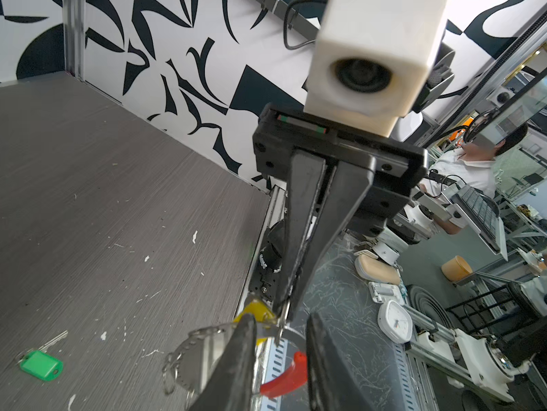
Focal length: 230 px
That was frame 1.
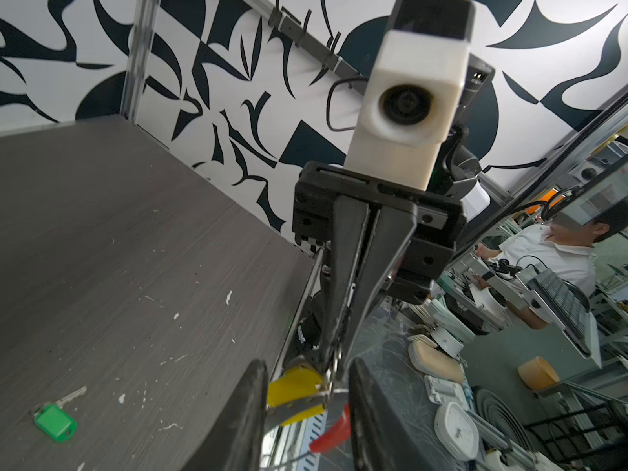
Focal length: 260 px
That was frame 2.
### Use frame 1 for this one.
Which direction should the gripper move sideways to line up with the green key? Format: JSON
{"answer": "left"}

